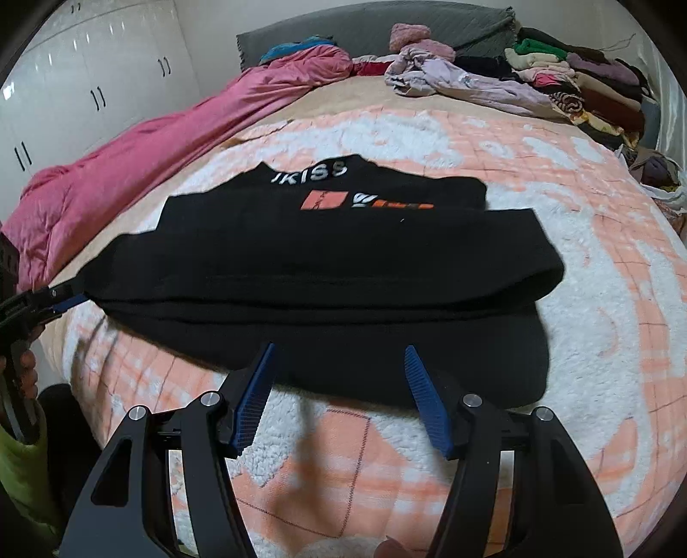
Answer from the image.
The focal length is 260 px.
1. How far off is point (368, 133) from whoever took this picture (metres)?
approximately 0.417 metres
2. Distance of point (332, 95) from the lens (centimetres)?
approximately 82.8 centimetres
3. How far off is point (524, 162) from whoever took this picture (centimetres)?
approximately 29.6 centimetres
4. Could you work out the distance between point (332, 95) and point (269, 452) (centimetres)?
approximately 107.4 centimetres
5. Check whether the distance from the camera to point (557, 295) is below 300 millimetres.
yes
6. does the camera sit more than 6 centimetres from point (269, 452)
yes
